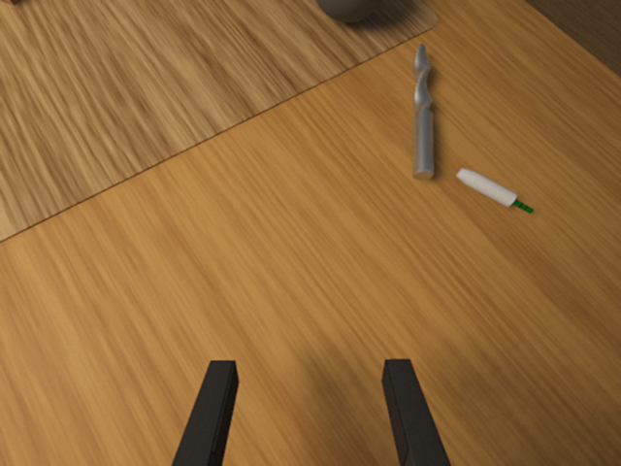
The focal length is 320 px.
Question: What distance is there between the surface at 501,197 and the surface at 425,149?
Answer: 55 millimetres

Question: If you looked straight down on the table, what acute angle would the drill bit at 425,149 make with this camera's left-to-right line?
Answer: 83 deg

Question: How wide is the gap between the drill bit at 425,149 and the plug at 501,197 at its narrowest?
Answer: 17 millimetres

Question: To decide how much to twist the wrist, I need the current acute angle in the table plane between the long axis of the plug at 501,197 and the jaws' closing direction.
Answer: 32 deg

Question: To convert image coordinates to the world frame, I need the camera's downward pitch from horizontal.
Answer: 70 deg

